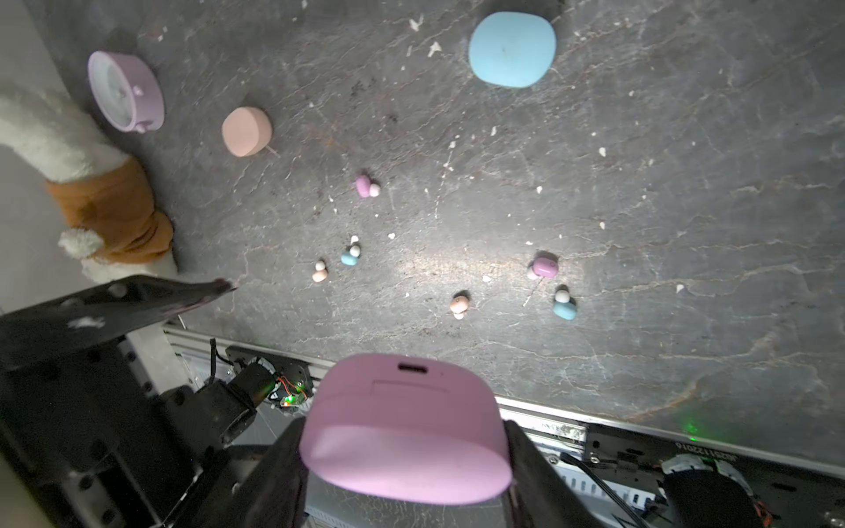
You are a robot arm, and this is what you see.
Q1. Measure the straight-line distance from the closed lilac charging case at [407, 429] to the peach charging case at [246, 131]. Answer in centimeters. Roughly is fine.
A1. 36

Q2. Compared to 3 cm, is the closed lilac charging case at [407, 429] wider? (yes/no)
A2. yes

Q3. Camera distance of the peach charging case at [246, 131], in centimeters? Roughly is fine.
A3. 33

